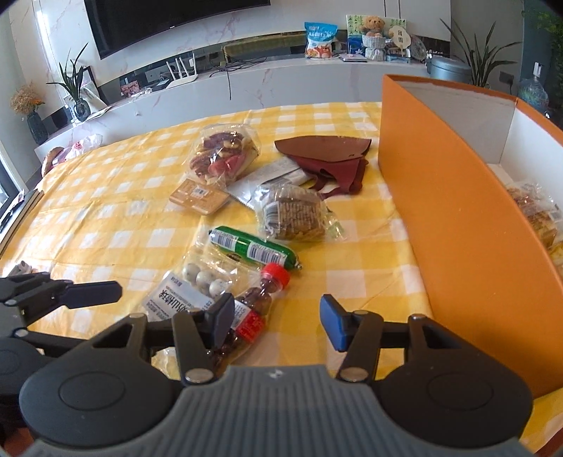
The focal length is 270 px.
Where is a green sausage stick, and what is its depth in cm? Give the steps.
Location: (247, 246)
Edges: (251, 260), (259, 238)
Size in pixels = sqrt((259 - 251)**2 + (260 - 238)**2) = 23 px
Real size ~ 1.9 cm
Distance = focal length * real size / size in pixels = 270 * 1.9 / 23 = 22.3 cm
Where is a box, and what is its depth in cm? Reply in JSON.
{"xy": [491, 280], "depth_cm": 10.0}
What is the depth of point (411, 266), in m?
0.20
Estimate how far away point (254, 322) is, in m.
0.17
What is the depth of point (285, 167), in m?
0.30
